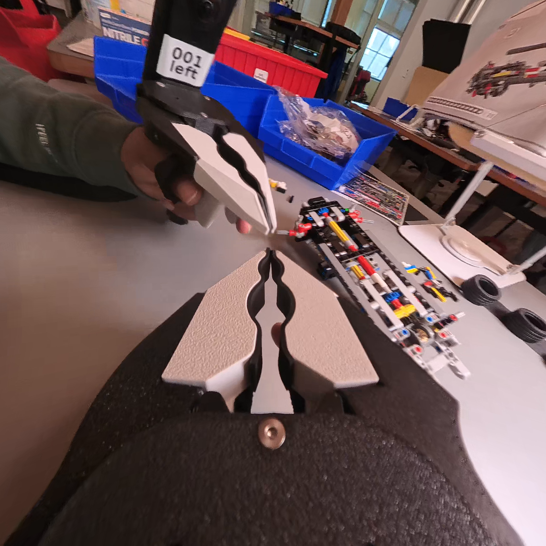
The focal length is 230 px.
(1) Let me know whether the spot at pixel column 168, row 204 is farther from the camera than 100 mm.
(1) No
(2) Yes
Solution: (2) Yes
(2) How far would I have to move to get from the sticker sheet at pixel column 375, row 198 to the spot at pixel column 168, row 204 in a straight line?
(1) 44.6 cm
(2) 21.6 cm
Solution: (1) 44.6 cm
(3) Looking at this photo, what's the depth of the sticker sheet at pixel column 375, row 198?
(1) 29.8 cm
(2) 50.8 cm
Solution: (2) 50.8 cm
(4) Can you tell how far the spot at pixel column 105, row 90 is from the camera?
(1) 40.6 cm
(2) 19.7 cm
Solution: (1) 40.6 cm
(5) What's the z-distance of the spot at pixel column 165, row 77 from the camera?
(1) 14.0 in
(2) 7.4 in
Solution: (2) 7.4 in
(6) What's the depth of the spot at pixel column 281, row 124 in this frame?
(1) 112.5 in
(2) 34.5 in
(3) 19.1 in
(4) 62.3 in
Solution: (3) 19.1 in
